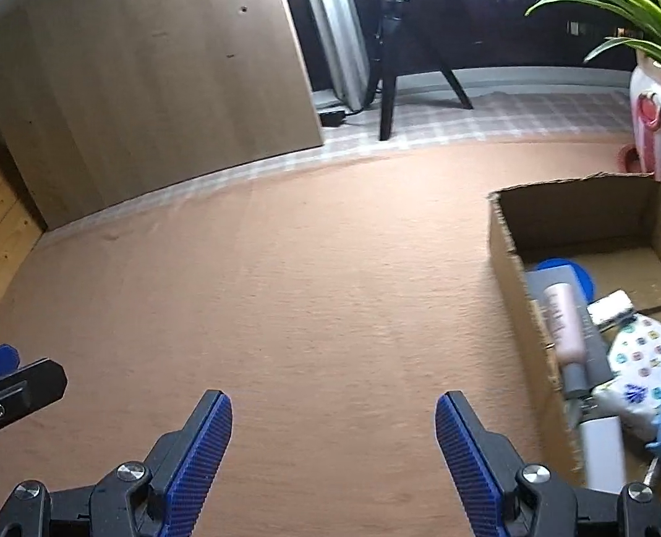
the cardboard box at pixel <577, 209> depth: 253 mm
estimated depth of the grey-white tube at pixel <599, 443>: 142 mm
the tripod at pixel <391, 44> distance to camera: 399 mm
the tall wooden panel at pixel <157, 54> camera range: 412 mm
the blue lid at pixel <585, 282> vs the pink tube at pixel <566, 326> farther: the blue lid
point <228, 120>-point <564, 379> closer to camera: point <564, 379>
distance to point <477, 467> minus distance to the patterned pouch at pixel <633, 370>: -92 mm
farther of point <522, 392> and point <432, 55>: point <432, 55>
